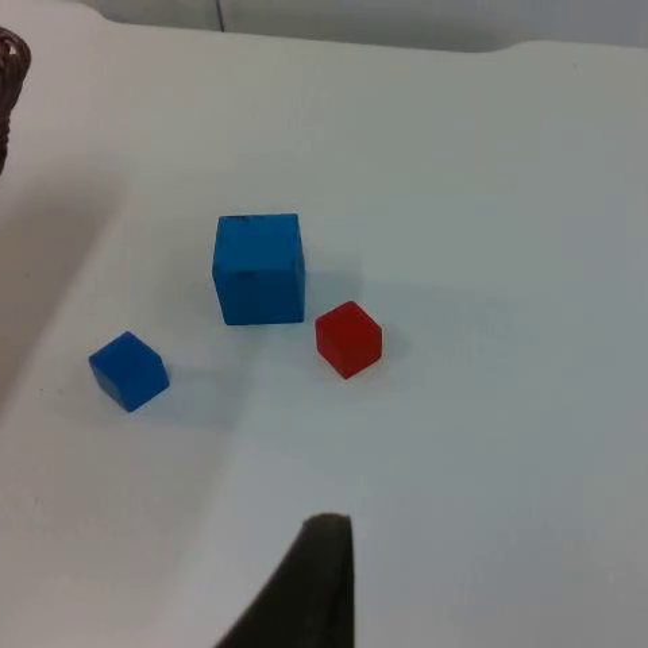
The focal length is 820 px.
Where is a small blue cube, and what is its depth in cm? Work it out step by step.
Location: (127, 369)
Edge pixels: (109, 342), (149, 399)
Size in pixels = sqrt((149 - 109)^2 + (399 - 342)^2) = 70 px
Actual size ≈ 4.0 cm
Distance = focal length * actual size / size in pixels = 820 * 4.0 / 70 = 46.9 cm
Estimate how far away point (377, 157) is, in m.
0.63
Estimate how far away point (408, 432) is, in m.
0.46
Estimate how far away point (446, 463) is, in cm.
44.7
